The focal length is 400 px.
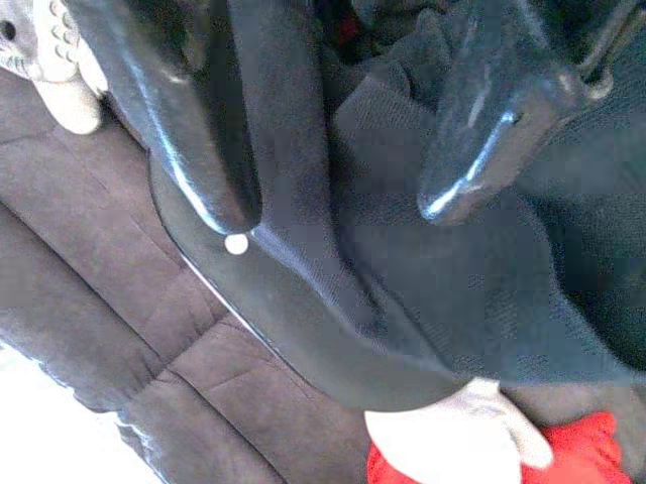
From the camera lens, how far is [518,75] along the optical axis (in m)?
0.061

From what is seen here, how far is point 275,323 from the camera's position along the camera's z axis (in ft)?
1.267

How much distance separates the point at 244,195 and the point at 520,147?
2.04 inches

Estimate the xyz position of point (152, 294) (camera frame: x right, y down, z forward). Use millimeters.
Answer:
(-380, 107, 898)

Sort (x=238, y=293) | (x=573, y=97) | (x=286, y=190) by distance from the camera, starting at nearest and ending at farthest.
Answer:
(x=573, y=97) < (x=286, y=190) < (x=238, y=293)

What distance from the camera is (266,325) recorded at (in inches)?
15.24

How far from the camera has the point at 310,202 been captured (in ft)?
0.405

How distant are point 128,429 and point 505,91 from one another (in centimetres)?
109.1

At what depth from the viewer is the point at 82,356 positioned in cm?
87.2

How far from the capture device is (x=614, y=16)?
2.23 inches

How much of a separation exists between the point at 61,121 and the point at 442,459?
38.10 inches

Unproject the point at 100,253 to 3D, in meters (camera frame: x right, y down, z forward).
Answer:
(-0.481, 0.015, 0.867)

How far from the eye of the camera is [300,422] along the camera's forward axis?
3.086ft

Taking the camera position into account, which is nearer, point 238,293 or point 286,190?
point 286,190

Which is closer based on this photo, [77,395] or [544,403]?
[544,403]

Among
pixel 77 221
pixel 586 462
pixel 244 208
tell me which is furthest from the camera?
pixel 77 221

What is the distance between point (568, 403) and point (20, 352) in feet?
3.604

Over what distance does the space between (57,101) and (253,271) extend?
0.692 metres

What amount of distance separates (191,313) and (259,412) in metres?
0.281

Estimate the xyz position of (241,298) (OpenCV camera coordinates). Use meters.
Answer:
(-0.077, 0.049, 0.383)

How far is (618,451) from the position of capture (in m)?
0.680

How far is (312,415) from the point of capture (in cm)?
94.4
